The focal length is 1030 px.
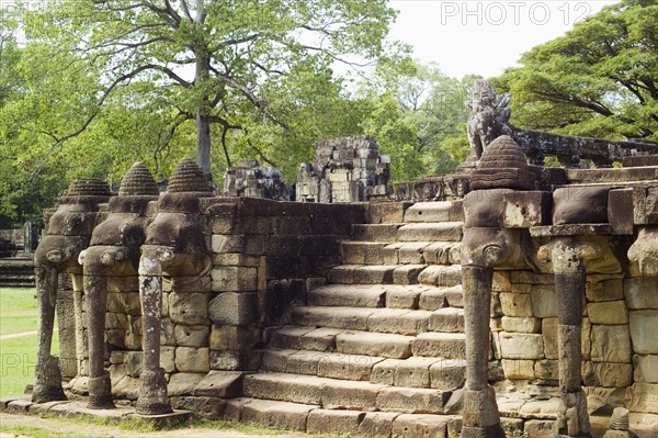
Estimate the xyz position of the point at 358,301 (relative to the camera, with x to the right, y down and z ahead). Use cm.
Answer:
(32, 90, 1129)

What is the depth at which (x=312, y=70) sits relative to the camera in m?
28.1

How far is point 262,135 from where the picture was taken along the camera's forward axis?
2858cm

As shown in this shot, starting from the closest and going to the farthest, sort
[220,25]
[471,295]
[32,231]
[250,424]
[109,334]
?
[471,295] < [250,424] < [109,334] < [220,25] < [32,231]

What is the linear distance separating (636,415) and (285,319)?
4378 millimetres

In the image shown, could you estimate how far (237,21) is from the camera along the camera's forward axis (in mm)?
27625

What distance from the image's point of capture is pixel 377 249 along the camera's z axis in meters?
12.0

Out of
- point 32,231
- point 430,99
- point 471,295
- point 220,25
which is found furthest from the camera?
point 430,99

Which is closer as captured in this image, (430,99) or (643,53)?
(643,53)

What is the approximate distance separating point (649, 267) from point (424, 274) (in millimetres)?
3531

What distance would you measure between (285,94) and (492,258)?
1978cm

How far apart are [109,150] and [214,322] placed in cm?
1895

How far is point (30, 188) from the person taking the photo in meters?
39.3

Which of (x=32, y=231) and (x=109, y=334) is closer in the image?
(x=109, y=334)

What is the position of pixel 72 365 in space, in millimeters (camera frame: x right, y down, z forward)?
(-3098, 1764, 12492)

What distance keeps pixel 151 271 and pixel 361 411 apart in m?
2.67

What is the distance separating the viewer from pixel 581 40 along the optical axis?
30.6 meters

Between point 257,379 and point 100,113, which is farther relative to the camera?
point 100,113

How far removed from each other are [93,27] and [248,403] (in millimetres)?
20796

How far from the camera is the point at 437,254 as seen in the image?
1134 cm

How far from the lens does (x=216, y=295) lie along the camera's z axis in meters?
11.1

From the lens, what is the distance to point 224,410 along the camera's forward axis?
34.7ft

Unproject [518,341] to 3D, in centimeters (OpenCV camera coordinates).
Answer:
(170, 110, 927)
